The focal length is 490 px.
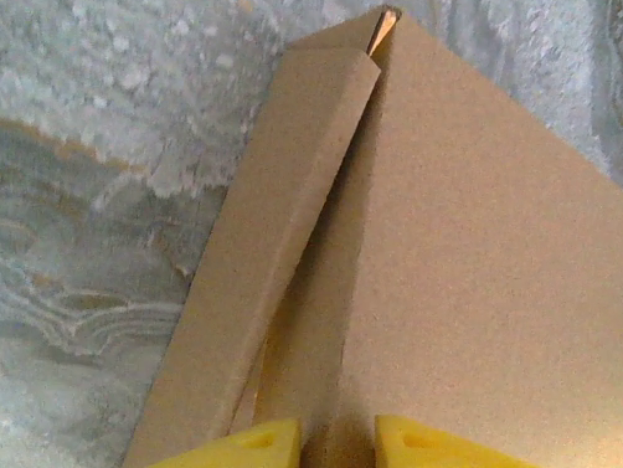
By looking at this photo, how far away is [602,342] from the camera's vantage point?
15.1 cm

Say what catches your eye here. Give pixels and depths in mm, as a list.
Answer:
- paper box (484, 273): 117 mm

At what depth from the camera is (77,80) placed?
10.7 centimetres

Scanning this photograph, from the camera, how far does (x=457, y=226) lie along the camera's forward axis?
0.366 feet

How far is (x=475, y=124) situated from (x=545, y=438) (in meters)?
0.087

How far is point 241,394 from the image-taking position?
10.6cm

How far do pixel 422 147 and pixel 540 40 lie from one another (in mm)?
119

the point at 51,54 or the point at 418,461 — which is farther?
the point at 51,54

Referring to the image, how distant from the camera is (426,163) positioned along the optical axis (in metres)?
0.106

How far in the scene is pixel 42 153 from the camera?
4.25 inches

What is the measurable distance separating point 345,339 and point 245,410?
3.4 centimetres

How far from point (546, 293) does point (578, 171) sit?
0.041m

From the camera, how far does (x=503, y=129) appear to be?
0.405 ft

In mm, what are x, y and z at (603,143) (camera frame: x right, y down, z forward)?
(150, -46, 246)

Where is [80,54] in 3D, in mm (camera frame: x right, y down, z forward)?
(-49, -38, 106)

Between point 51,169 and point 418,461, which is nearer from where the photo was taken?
point 418,461

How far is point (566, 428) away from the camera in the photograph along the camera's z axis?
136 millimetres

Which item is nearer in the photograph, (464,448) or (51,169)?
(464,448)
